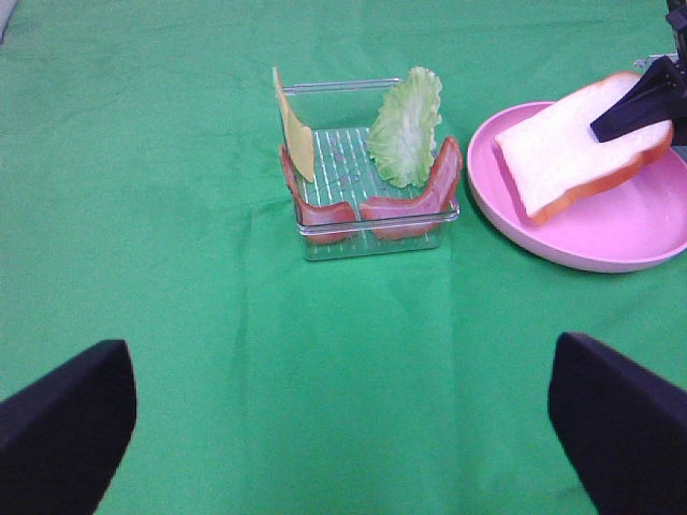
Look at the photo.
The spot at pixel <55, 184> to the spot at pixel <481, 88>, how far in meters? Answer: I'd say 0.463 metres.
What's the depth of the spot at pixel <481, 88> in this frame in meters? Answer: Somewhere near 0.622 metres.
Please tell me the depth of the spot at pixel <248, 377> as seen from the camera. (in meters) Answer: The depth is 0.380 metres.
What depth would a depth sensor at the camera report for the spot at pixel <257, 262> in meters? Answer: I'd estimate 0.445 metres.
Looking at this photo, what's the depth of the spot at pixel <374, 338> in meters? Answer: Roughly 0.405 metres from the viewpoint.
